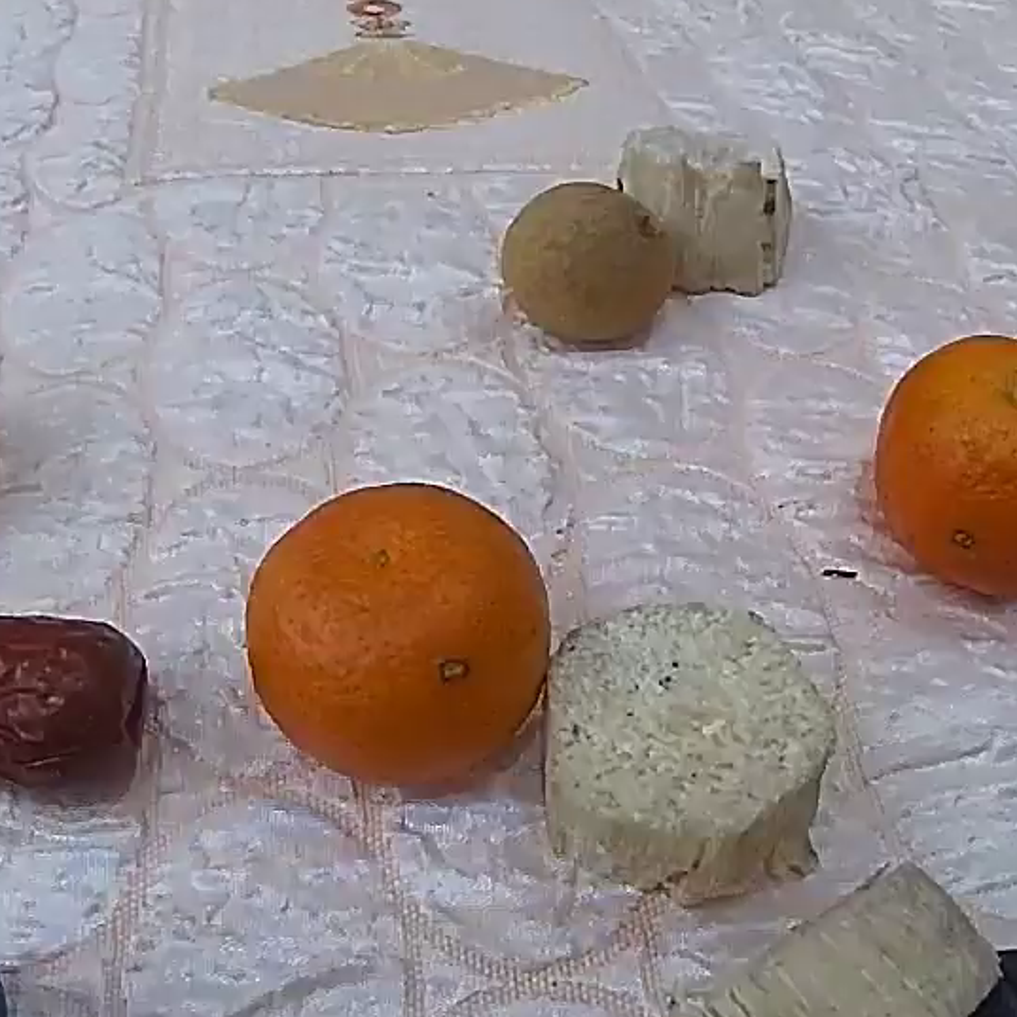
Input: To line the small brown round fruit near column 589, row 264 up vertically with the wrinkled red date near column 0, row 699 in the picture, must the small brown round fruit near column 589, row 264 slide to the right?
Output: no
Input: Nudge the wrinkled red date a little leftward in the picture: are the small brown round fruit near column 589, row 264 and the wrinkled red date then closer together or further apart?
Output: further apart
